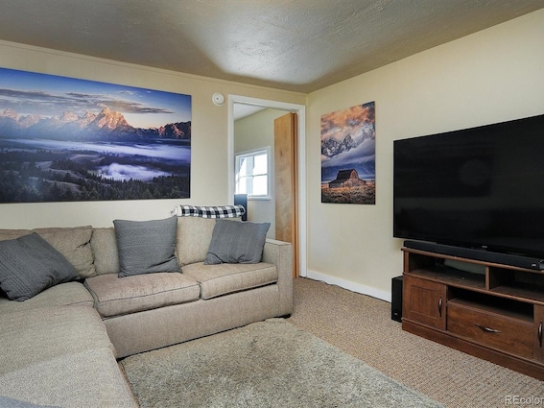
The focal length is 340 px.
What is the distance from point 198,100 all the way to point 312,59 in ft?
4.33

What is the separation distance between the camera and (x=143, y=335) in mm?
2299

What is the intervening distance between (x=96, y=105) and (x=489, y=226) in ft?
11.3

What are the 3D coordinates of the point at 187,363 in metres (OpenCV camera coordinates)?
(-0.56, 1.05, 2.18)

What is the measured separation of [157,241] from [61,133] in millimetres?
1339

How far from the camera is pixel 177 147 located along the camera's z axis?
11.7ft

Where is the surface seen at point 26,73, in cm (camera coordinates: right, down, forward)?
(-211, -112, 281)

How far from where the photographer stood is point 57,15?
7.68ft

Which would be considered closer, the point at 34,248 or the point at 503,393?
the point at 503,393

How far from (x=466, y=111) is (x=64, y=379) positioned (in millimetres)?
3189

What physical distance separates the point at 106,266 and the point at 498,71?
3.47m

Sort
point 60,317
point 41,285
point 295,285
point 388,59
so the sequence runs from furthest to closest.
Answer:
point 295,285 → point 388,59 → point 41,285 → point 60,317

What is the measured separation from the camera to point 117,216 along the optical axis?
3261 mm

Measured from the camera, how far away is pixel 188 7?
2.27 m

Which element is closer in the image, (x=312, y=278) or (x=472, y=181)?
(x=472, y=181)

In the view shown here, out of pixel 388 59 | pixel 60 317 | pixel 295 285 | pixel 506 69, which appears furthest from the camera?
pixel 295 285

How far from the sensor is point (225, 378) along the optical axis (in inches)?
78.9

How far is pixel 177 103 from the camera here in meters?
3.56

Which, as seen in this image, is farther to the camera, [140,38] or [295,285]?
[295,285]

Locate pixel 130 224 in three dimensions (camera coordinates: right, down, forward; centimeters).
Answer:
(-121, 17, 280)

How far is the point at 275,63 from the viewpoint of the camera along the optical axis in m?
3.35

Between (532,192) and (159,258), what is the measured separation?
106 inches

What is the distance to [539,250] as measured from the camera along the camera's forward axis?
7.05 feet
